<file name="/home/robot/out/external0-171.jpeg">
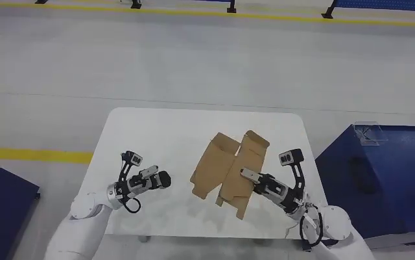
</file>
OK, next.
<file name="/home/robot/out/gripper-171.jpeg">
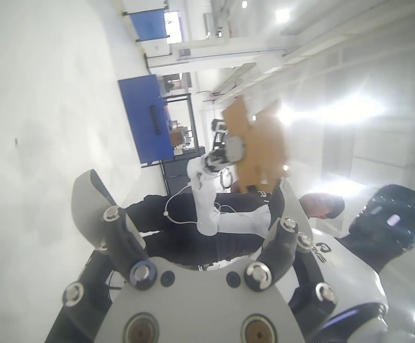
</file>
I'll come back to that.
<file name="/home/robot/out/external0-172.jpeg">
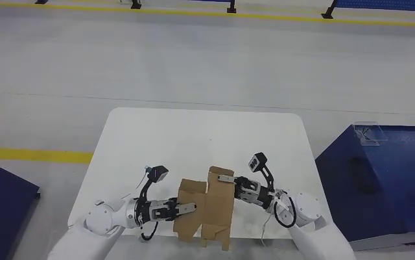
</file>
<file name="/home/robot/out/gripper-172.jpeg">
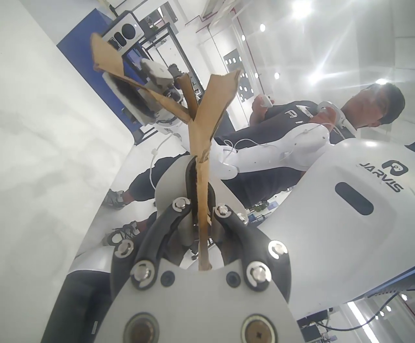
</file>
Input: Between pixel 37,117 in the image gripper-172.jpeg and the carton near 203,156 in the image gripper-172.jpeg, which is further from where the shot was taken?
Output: pixel 37,117 in the image gripper-172.jpeg
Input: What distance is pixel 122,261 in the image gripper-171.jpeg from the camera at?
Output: ~0.06 meters
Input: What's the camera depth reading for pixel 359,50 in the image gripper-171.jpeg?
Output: ~2.86 meters
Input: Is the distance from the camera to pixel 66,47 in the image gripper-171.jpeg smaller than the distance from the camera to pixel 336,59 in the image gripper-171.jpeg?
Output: yes
